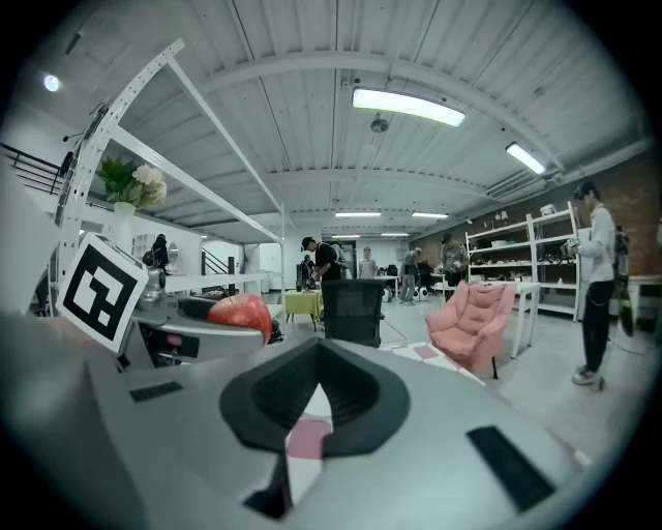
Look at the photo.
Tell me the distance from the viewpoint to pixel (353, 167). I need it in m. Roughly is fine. 2.5
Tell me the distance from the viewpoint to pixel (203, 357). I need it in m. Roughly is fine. 0.1
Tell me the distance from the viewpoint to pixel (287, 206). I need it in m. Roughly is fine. 4.1
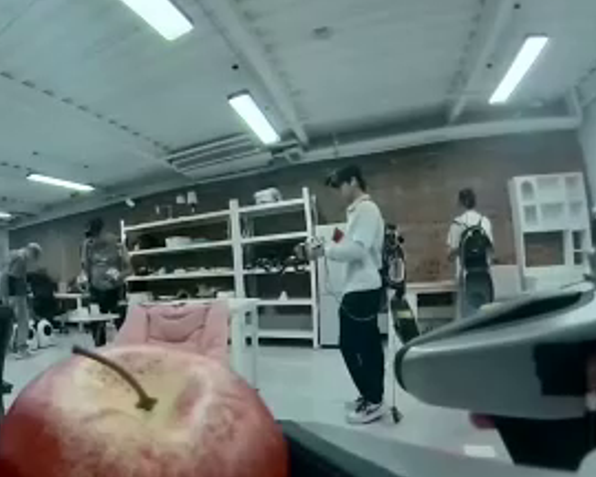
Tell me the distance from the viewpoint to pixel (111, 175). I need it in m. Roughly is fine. 4.7
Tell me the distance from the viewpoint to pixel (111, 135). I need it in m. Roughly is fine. 3.4
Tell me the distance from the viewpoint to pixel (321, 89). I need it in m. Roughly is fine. 3.7
